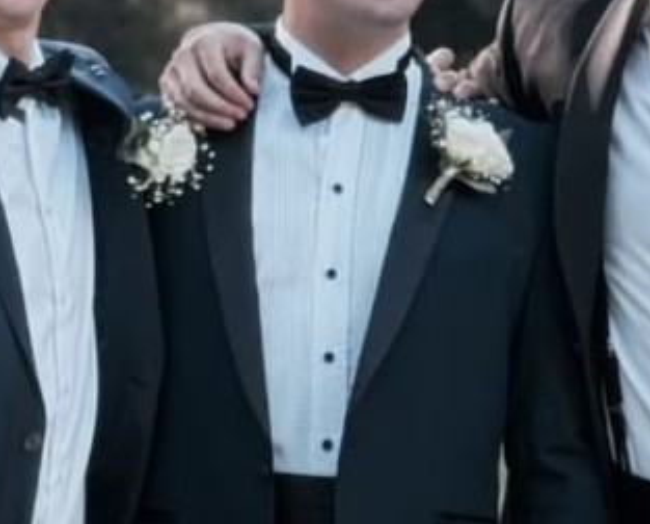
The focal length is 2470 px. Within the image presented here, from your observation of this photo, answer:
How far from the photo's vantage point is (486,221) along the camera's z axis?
4.31 m

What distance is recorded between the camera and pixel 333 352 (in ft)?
13.9

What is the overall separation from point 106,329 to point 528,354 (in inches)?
29.2

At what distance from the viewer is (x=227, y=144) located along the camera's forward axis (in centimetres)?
437

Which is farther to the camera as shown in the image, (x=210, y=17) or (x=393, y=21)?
(x=210, y=17)

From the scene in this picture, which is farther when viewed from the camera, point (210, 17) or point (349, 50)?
point (210, 17)

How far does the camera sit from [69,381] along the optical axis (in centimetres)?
407

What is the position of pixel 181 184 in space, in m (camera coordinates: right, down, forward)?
(-0.25, -0.14, 4.29)

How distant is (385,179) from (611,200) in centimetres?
41

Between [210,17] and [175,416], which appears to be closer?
[175,416]

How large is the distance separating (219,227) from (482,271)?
463 mm

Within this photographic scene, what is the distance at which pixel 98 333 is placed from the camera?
13.7 ft

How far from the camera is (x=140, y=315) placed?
418 cm

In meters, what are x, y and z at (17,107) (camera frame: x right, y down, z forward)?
(-0.51, -0.26, 4.10)

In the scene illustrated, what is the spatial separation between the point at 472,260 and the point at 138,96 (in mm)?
795

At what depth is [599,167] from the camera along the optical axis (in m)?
4.36

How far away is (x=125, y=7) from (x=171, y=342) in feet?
99.8

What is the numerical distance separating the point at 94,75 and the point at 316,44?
15.8 inches

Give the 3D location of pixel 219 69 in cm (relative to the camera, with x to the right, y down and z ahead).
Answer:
(-19, -34, 436)

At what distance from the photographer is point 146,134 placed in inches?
169

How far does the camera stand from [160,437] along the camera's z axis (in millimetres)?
4286
